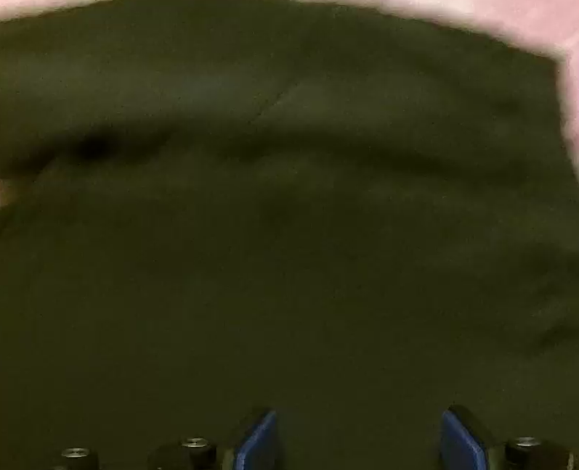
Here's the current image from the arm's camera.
> If I'm looking through this camera, how far away is the garment @ column 248, row 220? No need to be exact. Reply in plain English.
The garment @ column 248, row 220 is at a depth of 23 cm.
> distance camera the spot at pixel column 127, row 261
No need to be exact. Reply in plain English.
The spot at pixel column 127, row 261 sits 23 cm from the camera.
> How far does the spot at pixel column 32, row 104 lie from the point of view of this shot? No need to be exact. Reply in plain English.
In camera coordinates, the spot at pixel column 32, row 104 has a depth of 31 cm.
> Please verify whether the lens is less than 28 cm from the spot at pixel column 339, row 352.
yes
> Give me the range from the camera to the spot at pixel column 96, row 8. No need to be exact. Reply in plain English.
From the viewpoint of this photo, the spot at pixel column 96, row 8 is 40 cm away.
> what is distance between the spot at pixel column 339, row 352 and the spot at pixel column 184, row 235
No need to be exact. Reply in plain English.
Going straight from the spot at pixel column 339, row 352 to the spot at pixel column 184, row 235 covers 8 cm.
> quick q: the spot at pixel column 184, row 235 farther from cam than the spot at pixel column 3, row 21?
no
> What depth does the camera see the spot at pixel column 348, row 368 at? No need to be exact. Reply in plain English.
Looking through the camera, the spot at pixel column 348, row 368 is about 19 cm away.
